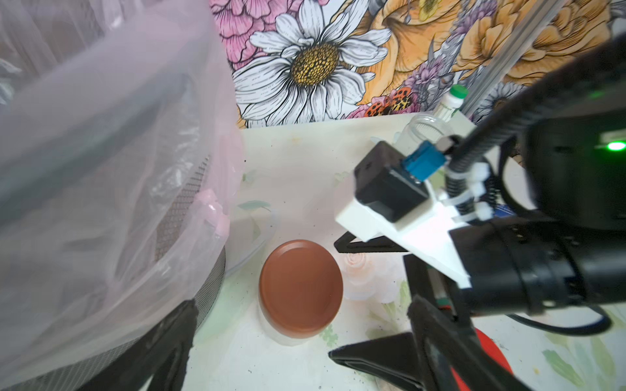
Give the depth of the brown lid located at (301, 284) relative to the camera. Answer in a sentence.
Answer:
Seen from the camera, the brown lid located at (301, 284) lies at a depth of 20.5 cm.
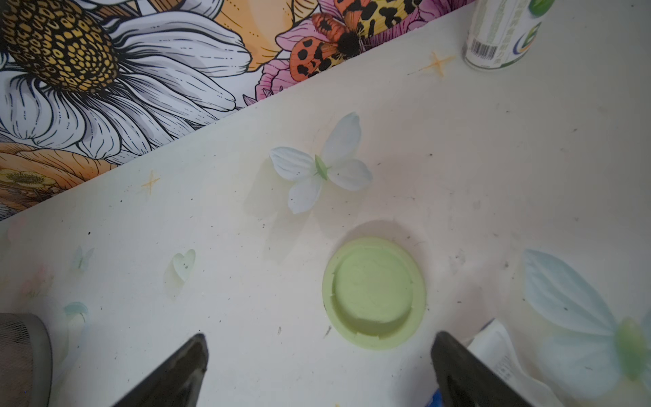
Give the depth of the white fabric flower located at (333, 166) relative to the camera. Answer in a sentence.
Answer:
Seen from the camera, the white fabric flower located at (333, 166) lies at a depth of 23.0 cm.
